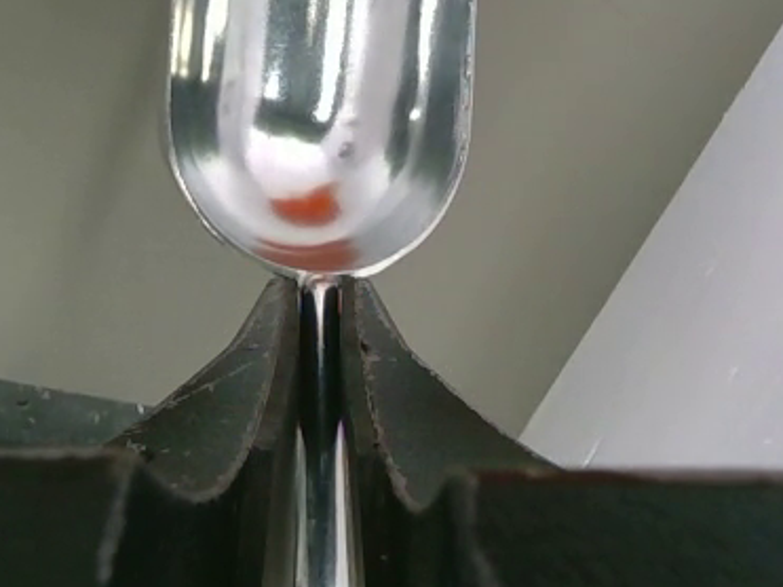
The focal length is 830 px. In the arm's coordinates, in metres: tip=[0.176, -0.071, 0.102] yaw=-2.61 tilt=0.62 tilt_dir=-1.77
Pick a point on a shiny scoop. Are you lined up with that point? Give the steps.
Shiny scoop: at (319, 66)
Where the gripper would land if it went straight down: (178, 130)
Offset right in the image ≈ 0.003 m
Offset up in the image ≈ 0.041 m
Image right, in the arm's axes = (cos(yaw), sin(yaw)) = (cos(-2.61), sin(-2.61)) = (-0.862, -0.507)
Image up, in the arm's axes = (-sin(yaw), cos(yaw)) = (0.507, -0.862)
Move = offset right × image right + offset up × image up = 0.003 × (-0.862, -0.507) + 0.041 × (0.507, -0.862) = (0.018, -0.037) m
New position = tip + move = (0.176, -0.071) + (0.018, -0.037) = (0.194, -0.108) m
Length of the move = √(0.018² + (-0.037)²) = 0.041 m
Lined up (within 0.02 m)? 0.041 ≥ 0.02, so no
